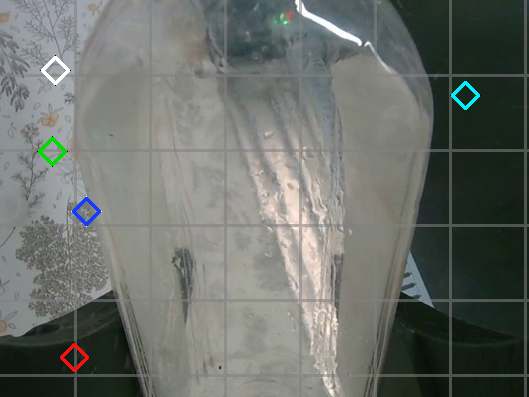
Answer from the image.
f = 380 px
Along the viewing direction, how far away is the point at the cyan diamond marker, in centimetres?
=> Measured from the camera, the point at the cyan diamond marker is 46 cm away.
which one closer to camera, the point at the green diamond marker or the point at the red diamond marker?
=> Measured from the camera, the closer of the point at the green diamond marker and the point at the red diamond marker is the point at the red diamond marker.
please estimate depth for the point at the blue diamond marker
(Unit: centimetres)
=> The point at the blue diamond marker has a depth from the camera of 37 cm.
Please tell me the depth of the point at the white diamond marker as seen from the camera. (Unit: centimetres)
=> Seen from the camera, the point at the white diamond marker lies at a depth of 41 cm.
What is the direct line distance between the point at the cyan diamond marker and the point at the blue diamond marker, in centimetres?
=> Straight-line distance, the point at the cyan diamond marker to the point at the blue diamond marker: 44 cm.
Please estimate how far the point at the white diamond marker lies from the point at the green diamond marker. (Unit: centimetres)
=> distance from the point at the white diamond marker to the point at the green diamond marker is roughly 10 cm
